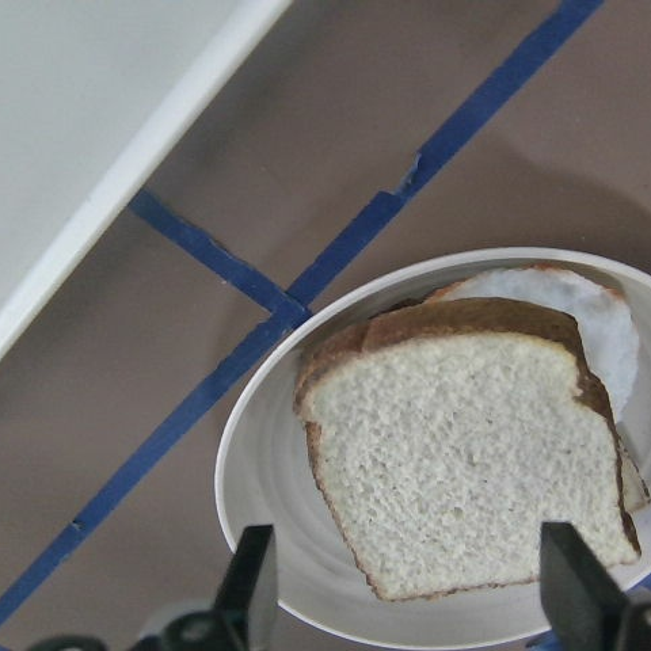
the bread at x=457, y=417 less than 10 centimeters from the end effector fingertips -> Yes
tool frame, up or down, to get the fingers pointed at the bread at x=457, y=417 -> Up
